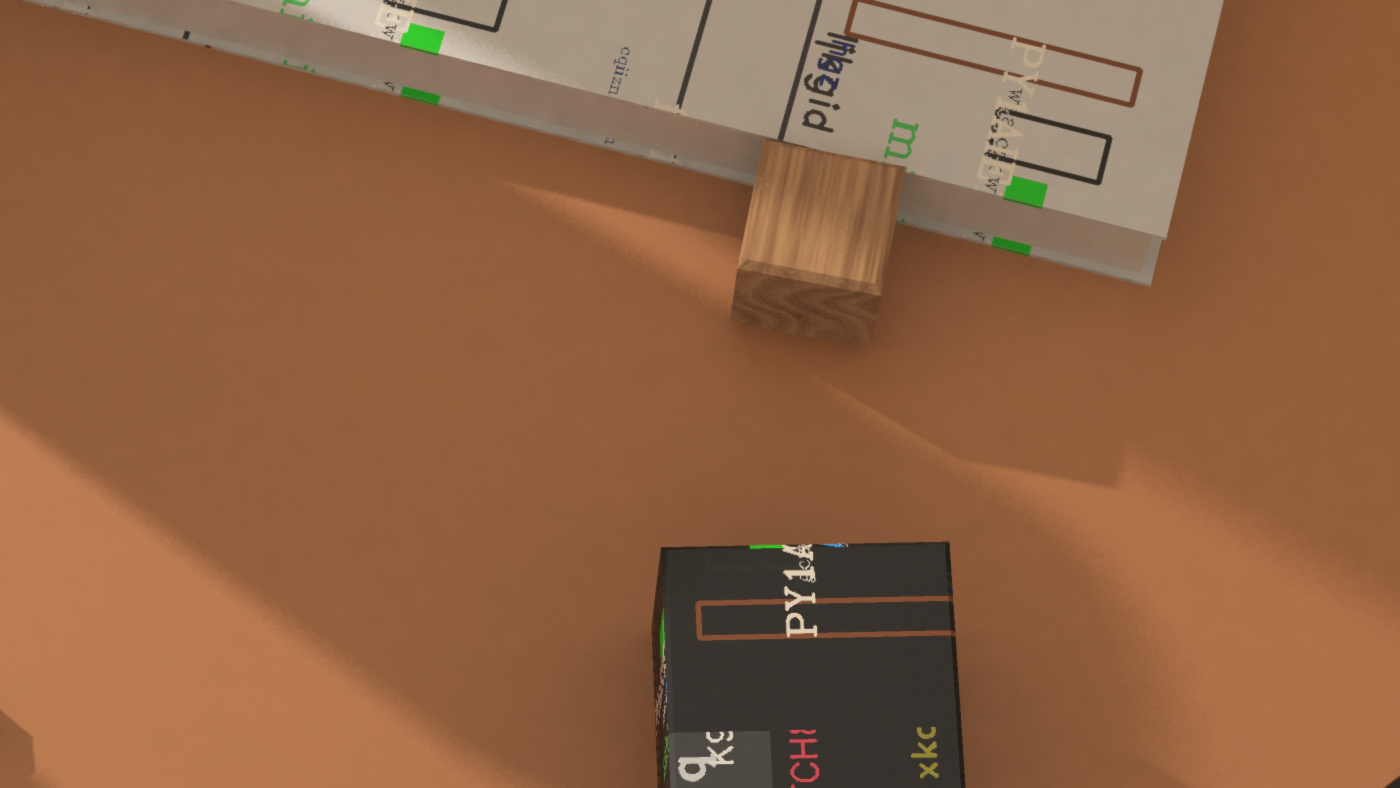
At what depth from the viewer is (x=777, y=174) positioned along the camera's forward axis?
29.38 inches

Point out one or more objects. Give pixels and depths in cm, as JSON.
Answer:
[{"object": "block", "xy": [817, 244], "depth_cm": 74.2}]

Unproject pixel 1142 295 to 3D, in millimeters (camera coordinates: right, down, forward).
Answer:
(71, -16, 766)

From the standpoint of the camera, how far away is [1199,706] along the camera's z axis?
2.425 feet

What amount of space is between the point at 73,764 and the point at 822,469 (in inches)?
4.94

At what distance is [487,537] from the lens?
0.744 meters

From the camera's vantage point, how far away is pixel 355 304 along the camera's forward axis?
0.759 meters

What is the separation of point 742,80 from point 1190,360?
84 mm

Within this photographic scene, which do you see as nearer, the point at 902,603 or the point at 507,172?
the point at 902,603

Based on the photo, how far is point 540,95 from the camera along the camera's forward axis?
764 mm

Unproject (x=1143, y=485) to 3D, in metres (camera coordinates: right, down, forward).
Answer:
(0.070, 0.014, 0.753)

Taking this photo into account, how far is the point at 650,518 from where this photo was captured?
74.7cm

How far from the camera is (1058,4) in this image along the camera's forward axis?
2.511 ft

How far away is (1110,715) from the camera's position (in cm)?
73.8

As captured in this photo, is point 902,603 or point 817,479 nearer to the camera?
point 902,603

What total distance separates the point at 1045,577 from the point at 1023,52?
85 mm

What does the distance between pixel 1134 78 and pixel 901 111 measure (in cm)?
3.8
